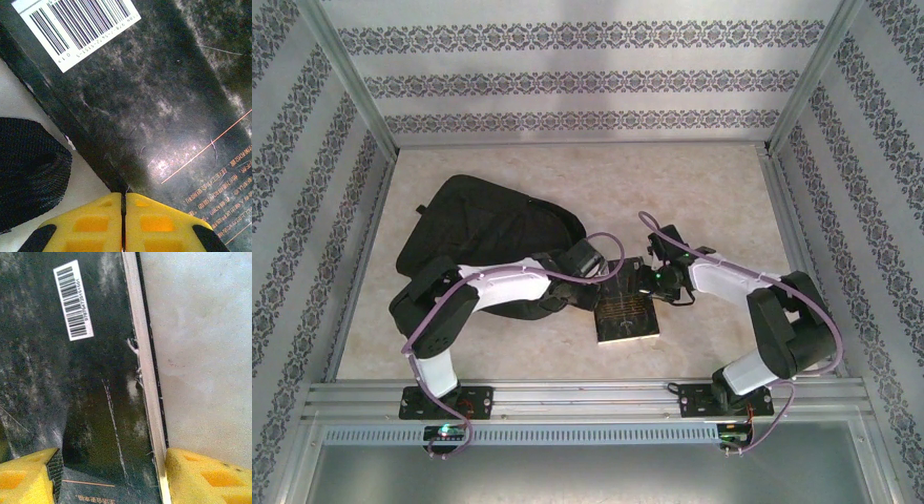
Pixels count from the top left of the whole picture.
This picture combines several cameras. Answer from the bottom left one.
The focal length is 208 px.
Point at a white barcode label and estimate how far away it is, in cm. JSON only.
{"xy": [73, 301], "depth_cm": 8.6}
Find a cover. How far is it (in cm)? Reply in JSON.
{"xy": [96, 383], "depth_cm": 8.9}
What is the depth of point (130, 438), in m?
0.092
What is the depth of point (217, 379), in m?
0.079
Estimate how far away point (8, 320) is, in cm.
10.1
